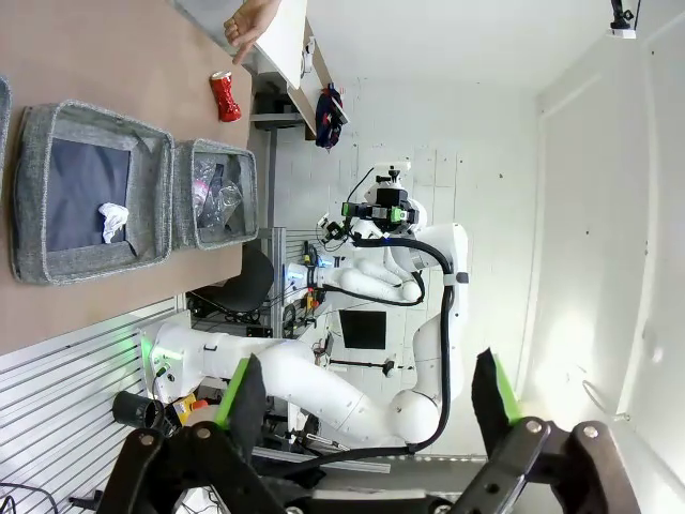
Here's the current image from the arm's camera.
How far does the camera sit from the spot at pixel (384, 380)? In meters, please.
The depth is 3.833 meters.

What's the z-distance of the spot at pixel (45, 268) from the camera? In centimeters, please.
34.6 centimeters from the camera.

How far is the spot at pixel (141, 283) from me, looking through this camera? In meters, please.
Roughly 0.648 meters from the viewpoint.

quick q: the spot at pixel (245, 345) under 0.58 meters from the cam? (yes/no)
no

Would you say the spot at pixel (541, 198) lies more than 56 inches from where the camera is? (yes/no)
yes

